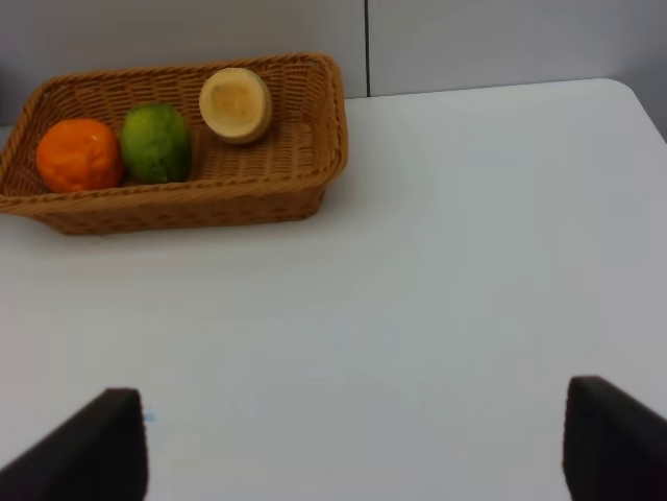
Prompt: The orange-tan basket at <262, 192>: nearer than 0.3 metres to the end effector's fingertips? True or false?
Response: False

